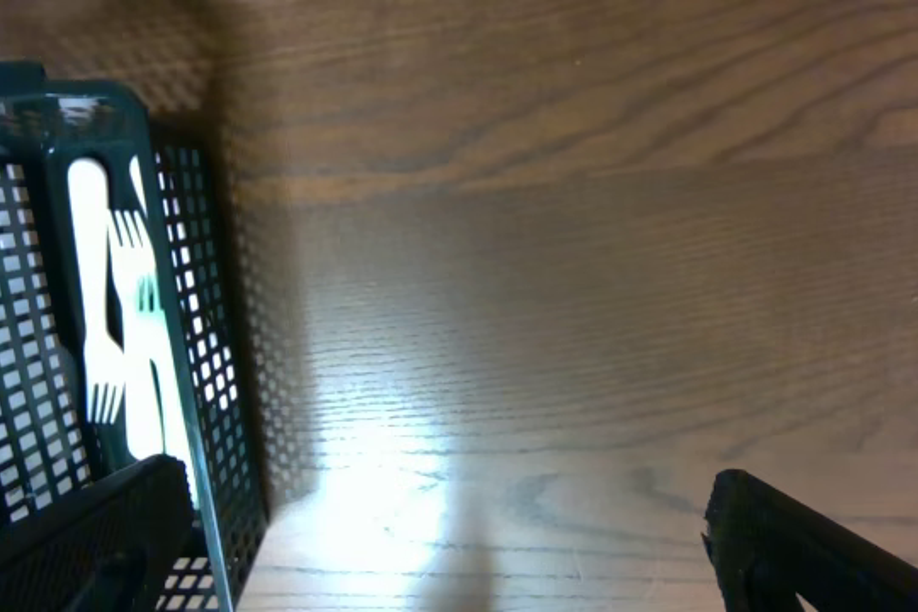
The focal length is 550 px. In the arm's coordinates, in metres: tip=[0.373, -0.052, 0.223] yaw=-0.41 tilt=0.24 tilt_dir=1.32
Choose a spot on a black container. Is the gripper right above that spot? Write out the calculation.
Black container: at (0, 124)
Where the gripper would land: (462, 288)
Gap right in the picture ≈ -0.220 m
Gap up in the picture ≈ 0.087 m
Picture right, in the arm's axes = (cos(yaw), sin(yaw)) = (cos(-0.41), sin(-0.41)) = (0.917, -0.399)
Picture up, in the arm's axes = (-sin(yaw), cos(yaw)) = (0.399, 0.917)
Move = gap right × picture right + gap up × picture up = -0.220 × (0.917, -0.399) + 0.087 × (0.399, 0.917) = (-0.167, 0.168) m
New position = tip + move = (0.373, -0.052) + (-0.167, 0.168) = (0.206, 0.116) m
Distance to move = √((-0.167)² + 0.168²) = 0.237 m
Lined up (within 0.02 m)? 0.237 ≥ 0.02, so no
